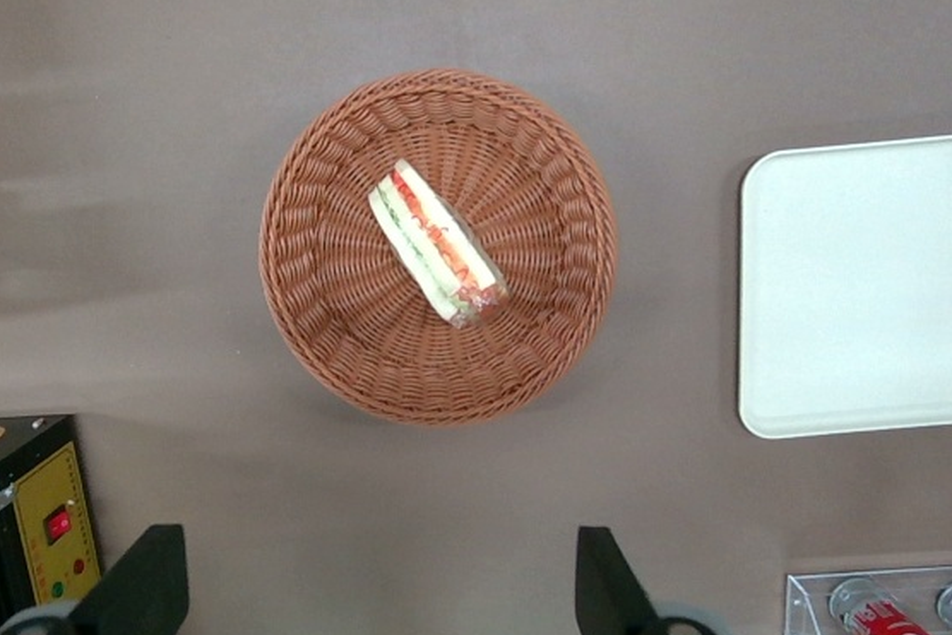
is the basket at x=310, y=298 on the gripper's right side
no
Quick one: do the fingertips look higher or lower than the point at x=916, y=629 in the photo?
higher
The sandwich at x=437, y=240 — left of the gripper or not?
no
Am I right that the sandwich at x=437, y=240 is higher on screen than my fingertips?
yes
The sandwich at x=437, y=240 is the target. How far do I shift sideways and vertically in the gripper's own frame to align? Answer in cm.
1.5 cm to the right and 5.8 cm up
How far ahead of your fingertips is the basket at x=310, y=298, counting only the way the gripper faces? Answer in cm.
42.8 cm
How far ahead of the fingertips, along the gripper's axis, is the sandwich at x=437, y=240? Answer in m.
0.353 m
